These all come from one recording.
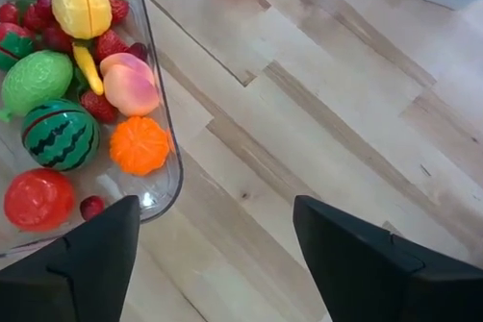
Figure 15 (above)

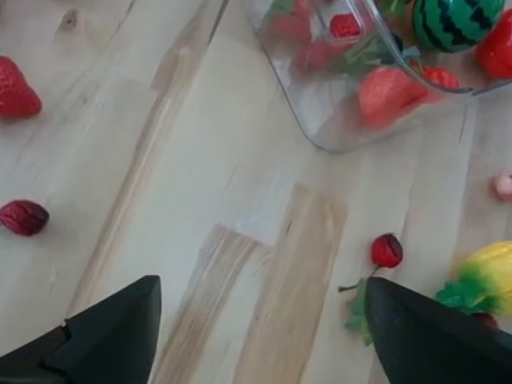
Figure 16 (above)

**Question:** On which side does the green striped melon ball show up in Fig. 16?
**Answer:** Right

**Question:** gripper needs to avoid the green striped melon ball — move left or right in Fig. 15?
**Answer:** Right

